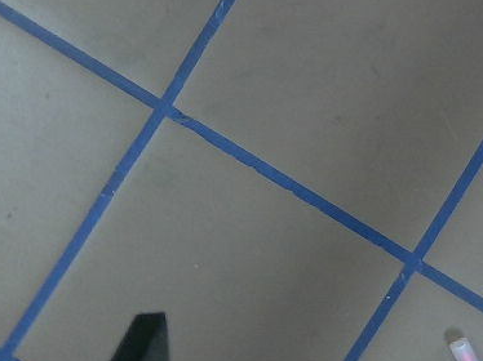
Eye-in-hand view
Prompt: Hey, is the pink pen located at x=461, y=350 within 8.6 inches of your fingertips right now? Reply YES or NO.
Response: NO

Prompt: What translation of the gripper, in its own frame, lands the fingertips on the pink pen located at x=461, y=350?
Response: right 4.6 inches, down 6.7 inches, forward 12.0 inches

